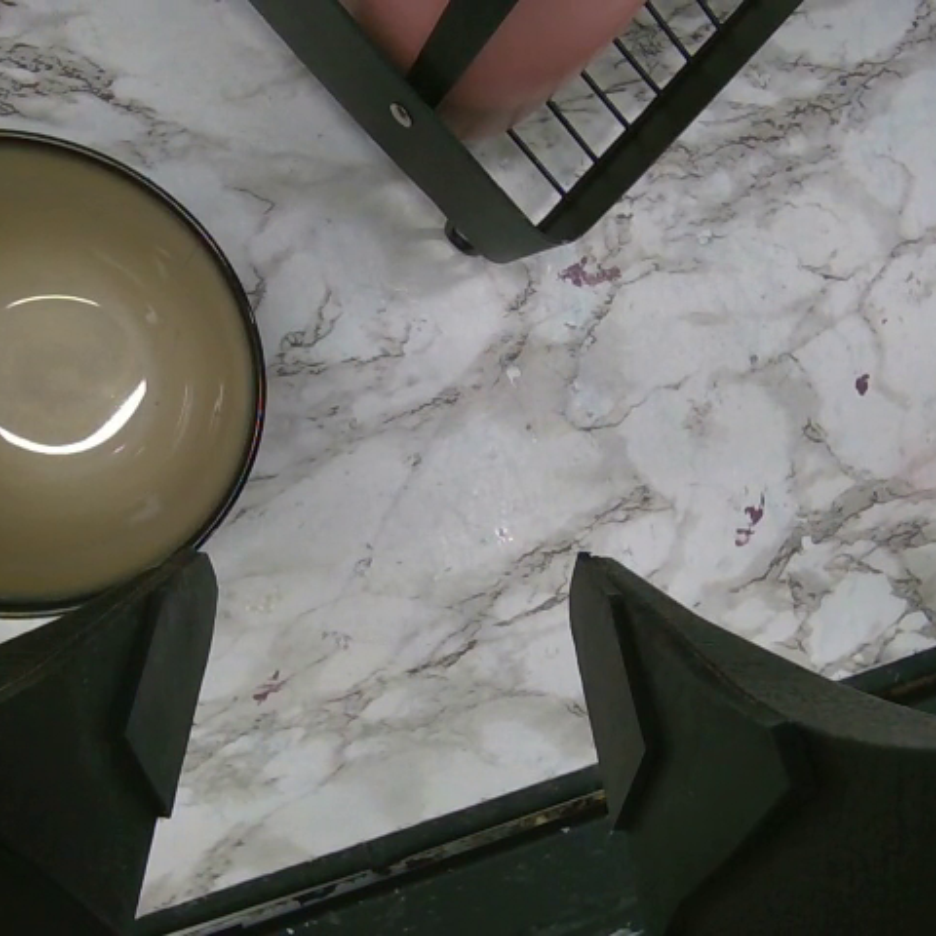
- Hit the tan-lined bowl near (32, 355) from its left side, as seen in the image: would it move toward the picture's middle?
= yes
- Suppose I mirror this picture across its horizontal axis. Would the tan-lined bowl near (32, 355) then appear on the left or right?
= left
